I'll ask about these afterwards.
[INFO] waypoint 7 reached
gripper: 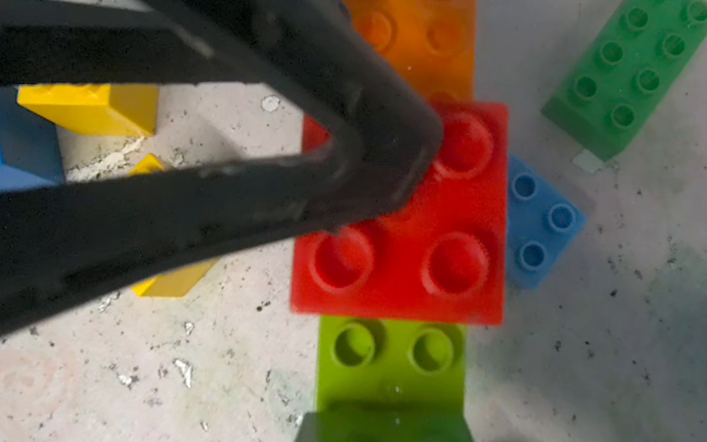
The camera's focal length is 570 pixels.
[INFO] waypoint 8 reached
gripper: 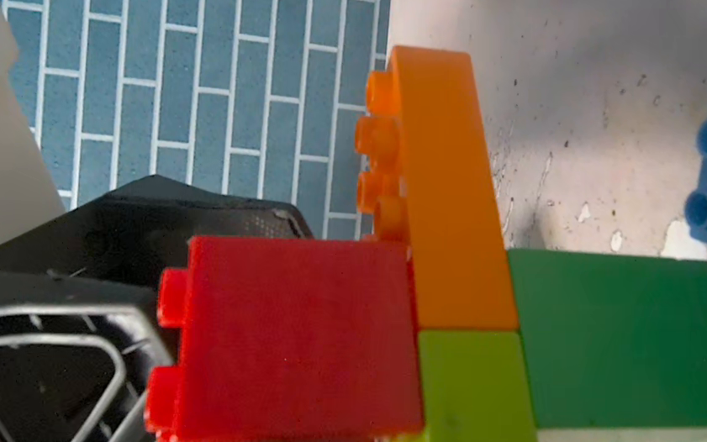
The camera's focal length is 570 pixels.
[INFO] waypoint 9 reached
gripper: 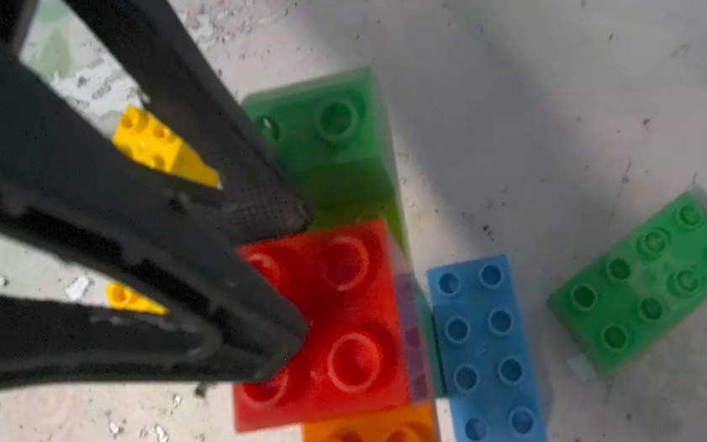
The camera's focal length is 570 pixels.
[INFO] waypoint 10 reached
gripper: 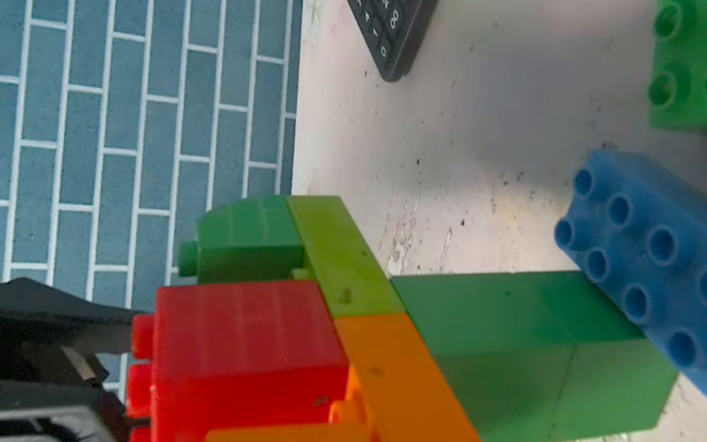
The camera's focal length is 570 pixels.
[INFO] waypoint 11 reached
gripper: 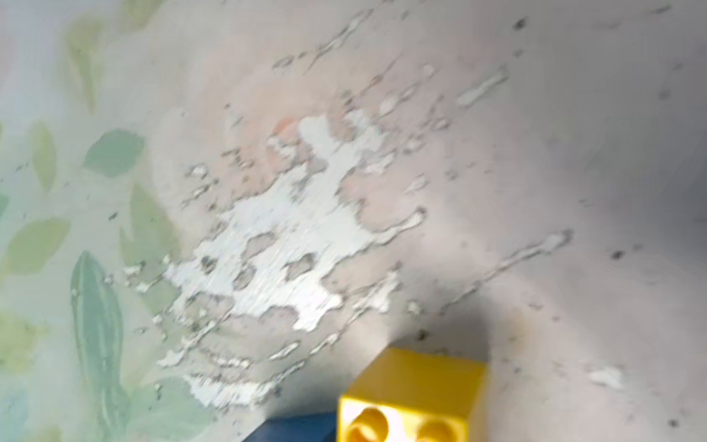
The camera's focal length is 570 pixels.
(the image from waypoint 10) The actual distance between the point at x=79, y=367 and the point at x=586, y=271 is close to 14.8 cm.
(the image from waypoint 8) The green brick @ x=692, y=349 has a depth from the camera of 10.8 cm.
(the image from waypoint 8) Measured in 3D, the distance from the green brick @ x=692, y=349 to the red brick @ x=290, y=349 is 7.6 cm.
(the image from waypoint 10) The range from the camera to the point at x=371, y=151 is 40.9 cm.
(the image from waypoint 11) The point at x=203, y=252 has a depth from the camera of 19.9 cm.
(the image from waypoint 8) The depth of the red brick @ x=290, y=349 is 9.6 cm.
